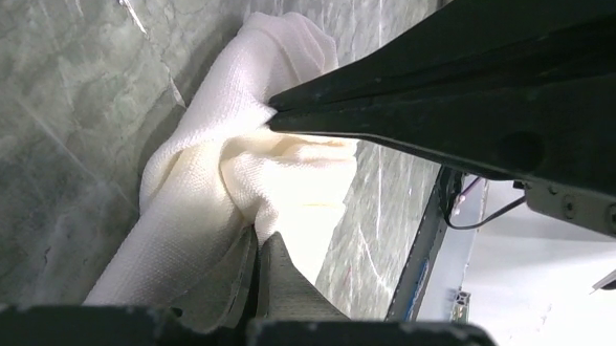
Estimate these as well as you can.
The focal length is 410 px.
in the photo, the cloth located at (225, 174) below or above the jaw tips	above
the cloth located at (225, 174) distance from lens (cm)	12.9
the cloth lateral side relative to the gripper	left
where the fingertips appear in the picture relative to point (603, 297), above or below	above
